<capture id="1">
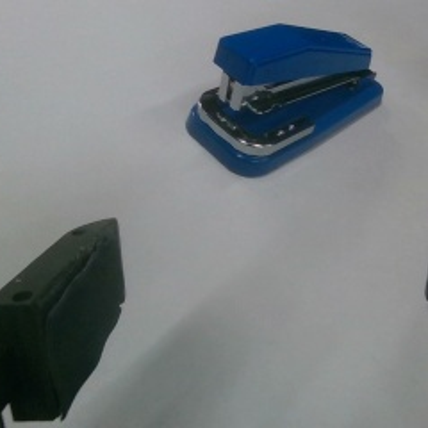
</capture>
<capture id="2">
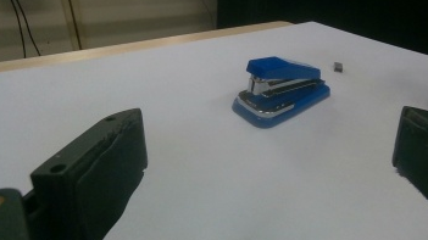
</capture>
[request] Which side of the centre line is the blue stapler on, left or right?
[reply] right
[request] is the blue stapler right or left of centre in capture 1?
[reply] right
